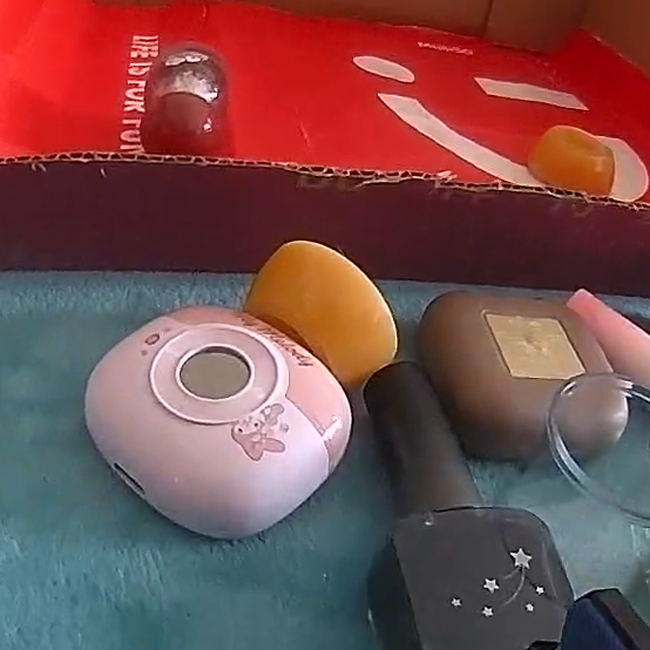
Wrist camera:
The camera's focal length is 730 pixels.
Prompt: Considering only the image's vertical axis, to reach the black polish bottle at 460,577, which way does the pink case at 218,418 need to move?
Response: down

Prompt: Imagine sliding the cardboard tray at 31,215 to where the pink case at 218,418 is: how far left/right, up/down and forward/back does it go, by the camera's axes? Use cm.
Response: right by 5.0 centimetres, down by 4.9 centimetres, back by 3.8 centimetres

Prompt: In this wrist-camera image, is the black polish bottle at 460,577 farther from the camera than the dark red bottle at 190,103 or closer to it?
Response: closer

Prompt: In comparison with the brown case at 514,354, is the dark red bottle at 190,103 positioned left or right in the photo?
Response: left

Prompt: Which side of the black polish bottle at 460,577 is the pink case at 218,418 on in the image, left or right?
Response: left

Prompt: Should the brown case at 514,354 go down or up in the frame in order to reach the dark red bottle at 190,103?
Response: up

